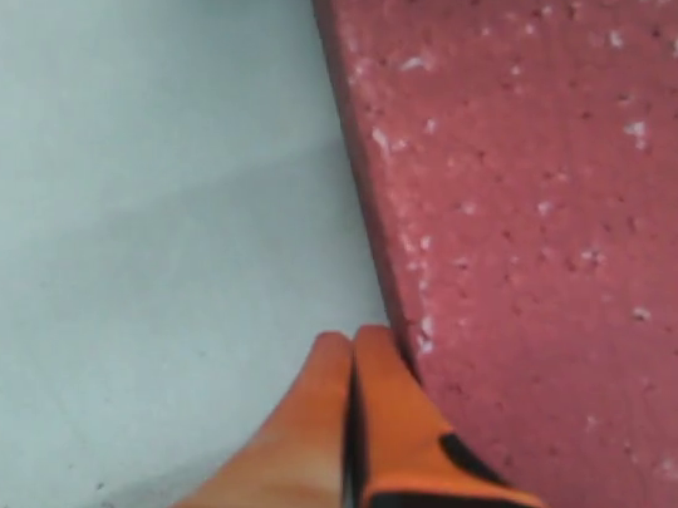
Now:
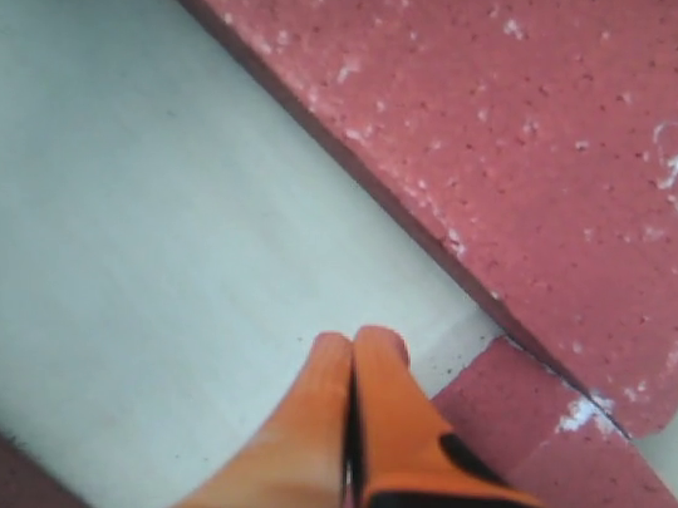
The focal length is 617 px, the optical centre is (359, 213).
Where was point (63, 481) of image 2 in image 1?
out of view
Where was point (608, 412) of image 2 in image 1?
out of view
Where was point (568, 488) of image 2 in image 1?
out of view
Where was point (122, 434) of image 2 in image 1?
out of view
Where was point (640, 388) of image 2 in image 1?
out of view
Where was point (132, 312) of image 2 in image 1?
out of view
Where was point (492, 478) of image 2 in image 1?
on the gripper
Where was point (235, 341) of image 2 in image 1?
out of view
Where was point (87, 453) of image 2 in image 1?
out of view
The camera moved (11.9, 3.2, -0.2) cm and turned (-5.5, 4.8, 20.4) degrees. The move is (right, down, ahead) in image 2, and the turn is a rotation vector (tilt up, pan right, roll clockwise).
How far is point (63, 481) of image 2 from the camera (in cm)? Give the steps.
Same point in image 1: out of view, so can't triangulate
Depth ≈ 17.0 cm
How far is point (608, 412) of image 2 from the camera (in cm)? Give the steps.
Same point in image 1: out of view, so can't triangulate
Depth ≈ 14.4 cm
